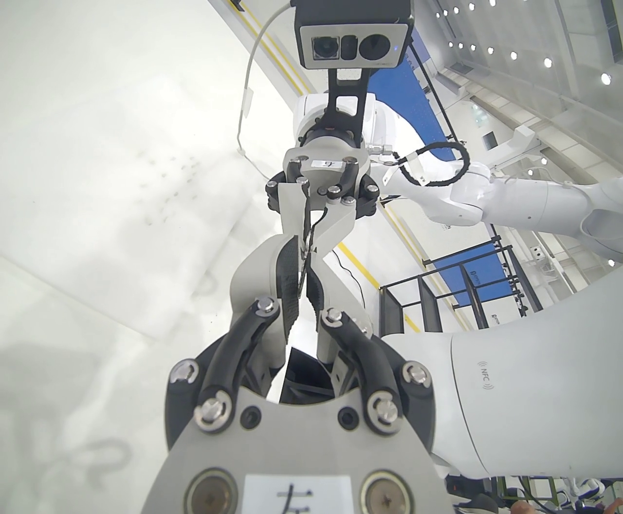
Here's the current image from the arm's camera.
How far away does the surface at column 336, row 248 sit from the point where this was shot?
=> Roughly 204.3cm
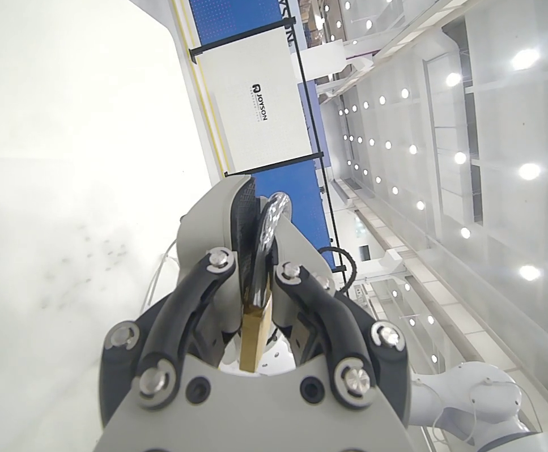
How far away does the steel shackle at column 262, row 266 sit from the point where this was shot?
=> Roughly 11.9cm
